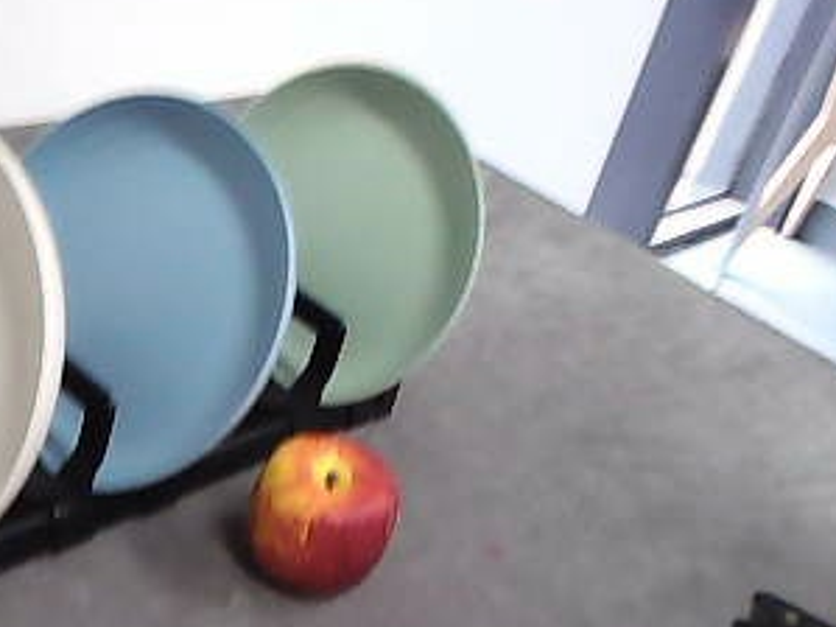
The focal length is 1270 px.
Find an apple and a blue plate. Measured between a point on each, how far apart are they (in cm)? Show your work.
Apple: at (328, 494), depth ≈ 59.5 cm
Blue plate: at (166, 208), depth ≈ 64.8 cm
Offset across the image ≈ 16.4 cm
Depth offset = 64.8 − 59.5 = 5.3 cm
Total distance = √(offset across the image² + depth offset²) = √(16.4² + 5.3²) = 17.2 cm
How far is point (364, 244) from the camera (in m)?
0.741
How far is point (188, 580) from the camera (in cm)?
61.2
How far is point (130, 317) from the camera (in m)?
0.646
